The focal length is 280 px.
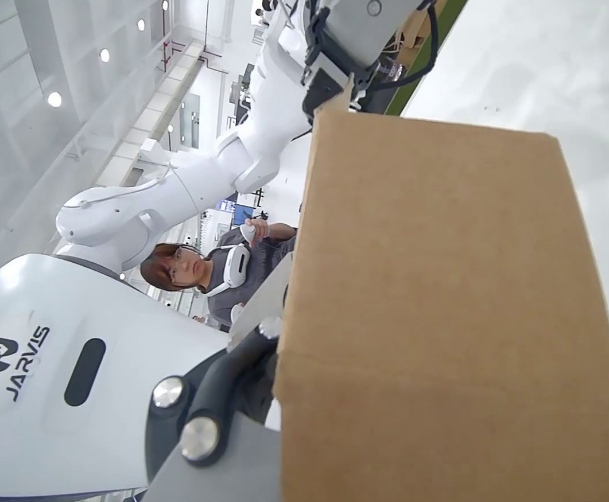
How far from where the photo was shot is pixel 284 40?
0.28 m

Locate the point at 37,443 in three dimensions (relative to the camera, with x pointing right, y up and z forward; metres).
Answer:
(-0.255, -0.183, 0.243)

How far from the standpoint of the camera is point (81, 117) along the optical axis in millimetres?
4539

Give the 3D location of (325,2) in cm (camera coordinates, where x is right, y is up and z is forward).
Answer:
(1.3, 15.4, 15.9)

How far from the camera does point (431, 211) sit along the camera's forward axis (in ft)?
0.23

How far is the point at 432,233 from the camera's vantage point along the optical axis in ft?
0.22

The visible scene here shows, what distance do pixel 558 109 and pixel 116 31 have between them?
22.427ft

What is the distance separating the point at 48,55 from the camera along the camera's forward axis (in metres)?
3.64

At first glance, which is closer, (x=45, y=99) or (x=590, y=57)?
(x=590, y=57)

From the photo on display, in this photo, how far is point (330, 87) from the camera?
152mm

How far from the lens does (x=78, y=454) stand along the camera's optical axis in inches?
10.41

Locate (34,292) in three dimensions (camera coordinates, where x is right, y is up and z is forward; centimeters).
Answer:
(-30.7, -4.7, 30.3)

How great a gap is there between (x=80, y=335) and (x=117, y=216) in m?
0.21

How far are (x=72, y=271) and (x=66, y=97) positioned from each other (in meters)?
5.72

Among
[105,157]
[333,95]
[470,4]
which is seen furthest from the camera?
[105,157]

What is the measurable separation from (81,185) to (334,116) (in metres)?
6.11

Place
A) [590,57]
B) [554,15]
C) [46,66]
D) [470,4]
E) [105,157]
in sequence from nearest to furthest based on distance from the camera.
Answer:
[590,57], [554,15], [470,4], [46,66], [105,157]

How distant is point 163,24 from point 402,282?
319.01 inches

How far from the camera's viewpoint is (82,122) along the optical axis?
457.7 centimetres

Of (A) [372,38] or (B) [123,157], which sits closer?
(A) [372,38]

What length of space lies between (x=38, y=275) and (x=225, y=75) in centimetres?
729.5

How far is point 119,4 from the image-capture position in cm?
443.5

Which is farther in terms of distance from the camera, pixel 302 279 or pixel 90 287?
pixel 90 287
